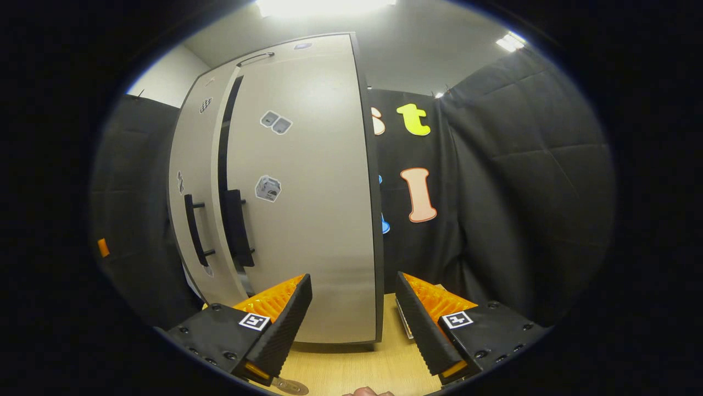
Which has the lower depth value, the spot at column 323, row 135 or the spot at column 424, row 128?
spot at column 323, row 135

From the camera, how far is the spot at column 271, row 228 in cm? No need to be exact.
26

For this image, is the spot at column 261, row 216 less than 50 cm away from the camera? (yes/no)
yes

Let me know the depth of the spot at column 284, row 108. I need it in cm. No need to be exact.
25

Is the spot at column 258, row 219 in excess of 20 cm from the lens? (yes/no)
yes

